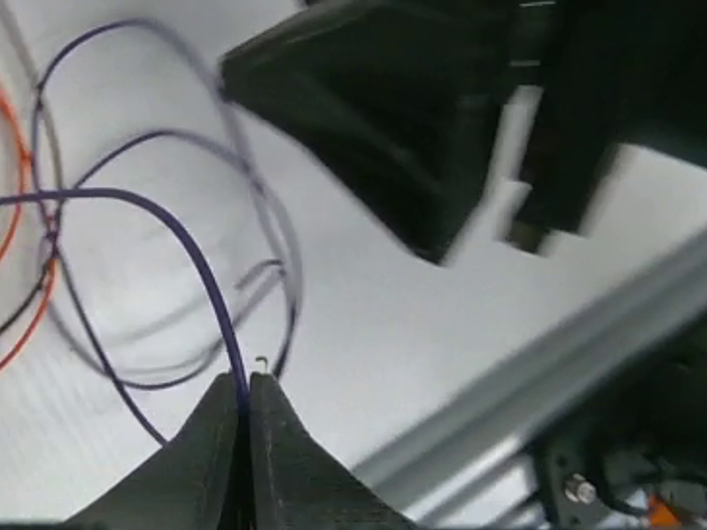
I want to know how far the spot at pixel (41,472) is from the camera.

10.2 inches

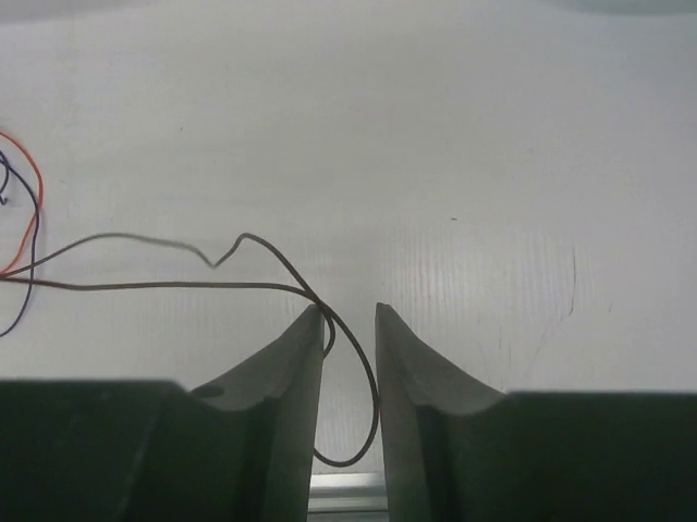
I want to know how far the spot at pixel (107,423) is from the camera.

1.2 inches

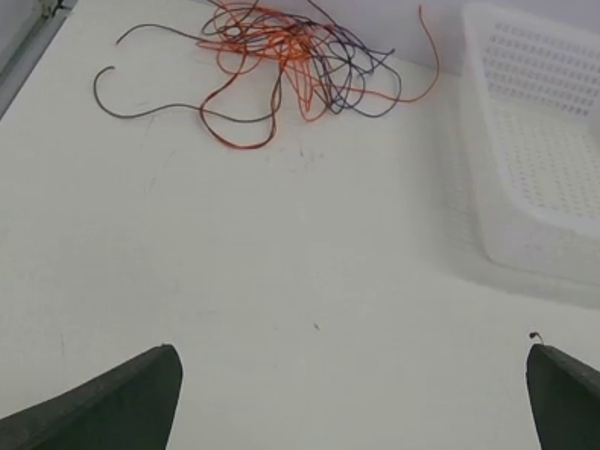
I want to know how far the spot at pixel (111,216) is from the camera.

19.9 inches

